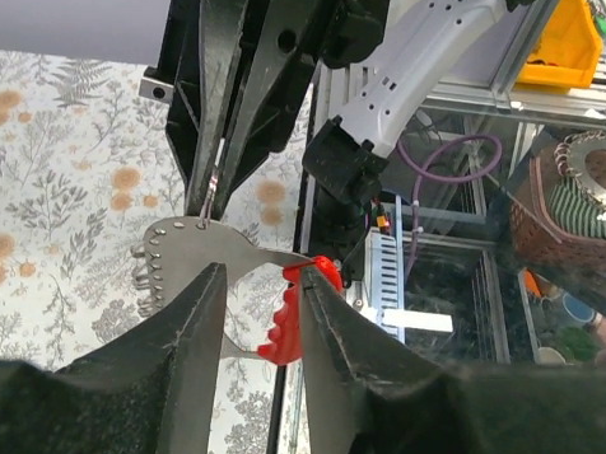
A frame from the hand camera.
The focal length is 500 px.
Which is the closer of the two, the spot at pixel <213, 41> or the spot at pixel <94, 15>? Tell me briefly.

the spot at pixel <213, 41>

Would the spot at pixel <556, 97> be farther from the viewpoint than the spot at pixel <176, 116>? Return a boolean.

True

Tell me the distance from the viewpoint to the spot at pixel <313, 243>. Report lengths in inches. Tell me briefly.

Somewhere near 24.7 inches.

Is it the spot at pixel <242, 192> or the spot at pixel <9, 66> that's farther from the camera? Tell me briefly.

It would be the spot at pixel <9, 66>.

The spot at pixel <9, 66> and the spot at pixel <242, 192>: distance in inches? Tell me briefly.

Close to 18.7 inches.

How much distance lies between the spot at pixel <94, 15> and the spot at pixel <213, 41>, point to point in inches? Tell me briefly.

Straight line: 29.0 inches.

